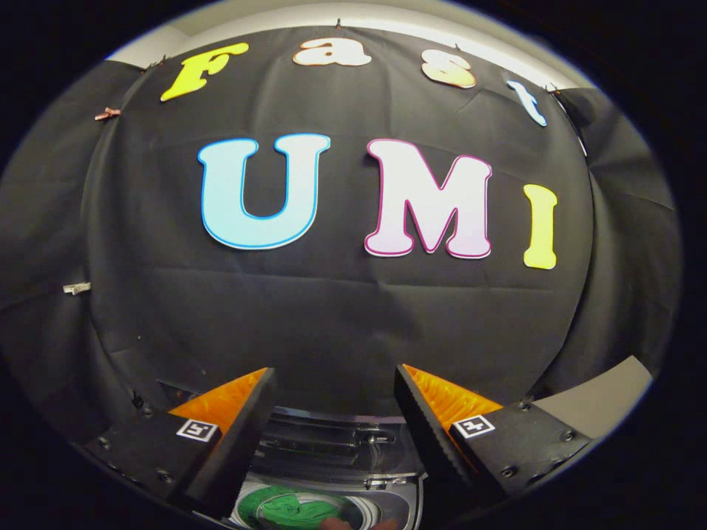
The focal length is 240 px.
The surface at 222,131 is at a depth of 0.473 meters.
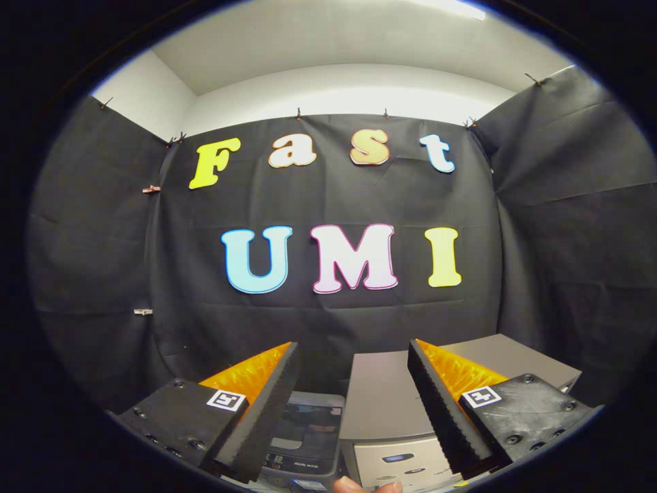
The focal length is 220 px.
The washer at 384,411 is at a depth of 0.229 meters.
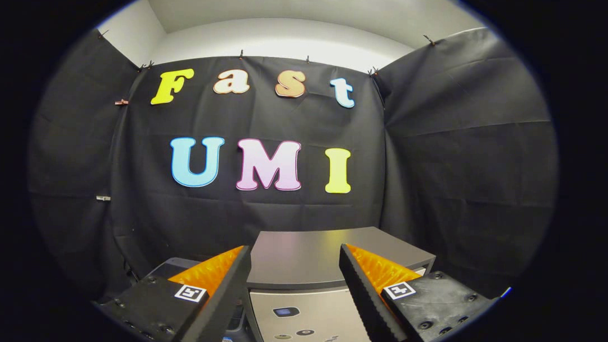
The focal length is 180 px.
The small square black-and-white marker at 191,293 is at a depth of 0.058 meters.
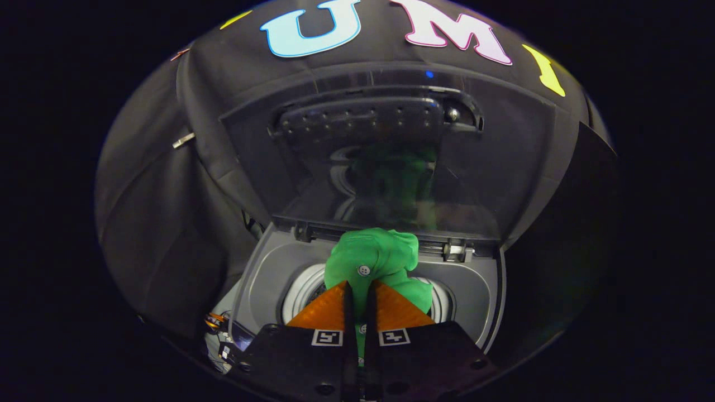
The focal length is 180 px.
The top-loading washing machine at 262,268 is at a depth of 0.243 meters.
